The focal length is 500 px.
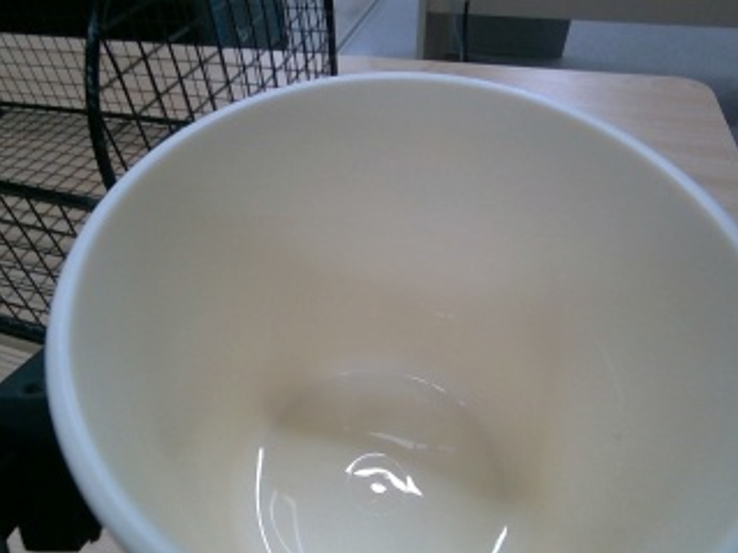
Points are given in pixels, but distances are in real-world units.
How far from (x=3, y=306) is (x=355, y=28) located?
227.1cm

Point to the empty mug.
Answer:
(431, 336)

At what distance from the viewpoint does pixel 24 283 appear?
0.270 meters

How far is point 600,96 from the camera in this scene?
0.392 m

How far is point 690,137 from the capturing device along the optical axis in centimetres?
34.4

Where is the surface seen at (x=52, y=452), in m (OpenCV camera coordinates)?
(-0.043, 0.024, 0.065)

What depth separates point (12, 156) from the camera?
0.371 meters

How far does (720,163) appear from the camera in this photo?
323 mm

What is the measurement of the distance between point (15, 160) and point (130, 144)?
0.296 ft

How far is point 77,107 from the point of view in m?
0.423

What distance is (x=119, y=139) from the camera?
0.376 meters

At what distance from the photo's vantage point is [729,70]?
182.8 cm

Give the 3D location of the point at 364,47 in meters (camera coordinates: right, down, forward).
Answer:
(-0.021, -0.947, 2.075)

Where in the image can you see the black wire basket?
(26, 174)
